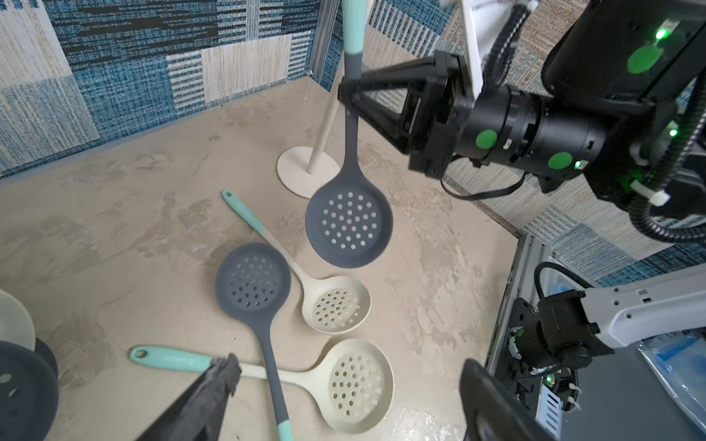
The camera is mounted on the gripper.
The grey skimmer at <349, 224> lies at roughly 34.3 cm from the camera.
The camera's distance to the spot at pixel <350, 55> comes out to 22.5 cm.
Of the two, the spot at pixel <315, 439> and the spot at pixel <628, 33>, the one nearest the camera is the spot at pixel <628, 33>.
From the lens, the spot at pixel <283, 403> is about 33.9 cm away.
